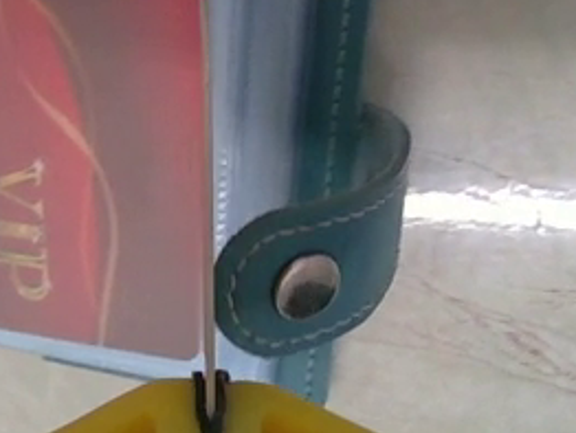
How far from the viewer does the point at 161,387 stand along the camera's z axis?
89 mm

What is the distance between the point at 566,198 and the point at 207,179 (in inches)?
2.30

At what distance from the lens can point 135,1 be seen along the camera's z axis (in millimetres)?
134

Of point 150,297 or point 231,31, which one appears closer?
point 231,31

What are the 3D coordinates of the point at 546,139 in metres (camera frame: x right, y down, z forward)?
(0.041, -0.013, 0.142)

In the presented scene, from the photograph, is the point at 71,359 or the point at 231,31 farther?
the point at 71,359

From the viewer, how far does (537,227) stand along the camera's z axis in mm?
150

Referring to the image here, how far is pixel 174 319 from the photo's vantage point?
0.525 ft

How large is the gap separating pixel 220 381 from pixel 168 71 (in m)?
0.06

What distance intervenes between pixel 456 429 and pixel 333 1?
0.282ft

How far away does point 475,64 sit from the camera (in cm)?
13.9

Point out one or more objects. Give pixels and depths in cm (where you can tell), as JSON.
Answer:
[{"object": "thin card", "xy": [209, 313]}, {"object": "red card", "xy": [67, 104], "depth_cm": 14.4}, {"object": "snap strap", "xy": [328, 258], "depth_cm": 11.6}]

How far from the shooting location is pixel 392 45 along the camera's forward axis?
0.14m

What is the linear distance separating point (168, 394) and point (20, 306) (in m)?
0.09

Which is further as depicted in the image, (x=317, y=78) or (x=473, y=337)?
(x=473, y=337)

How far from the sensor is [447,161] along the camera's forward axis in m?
0.15

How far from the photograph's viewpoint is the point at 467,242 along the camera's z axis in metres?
0.15

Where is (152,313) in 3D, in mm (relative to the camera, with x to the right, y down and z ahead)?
(-25, 18, 160)
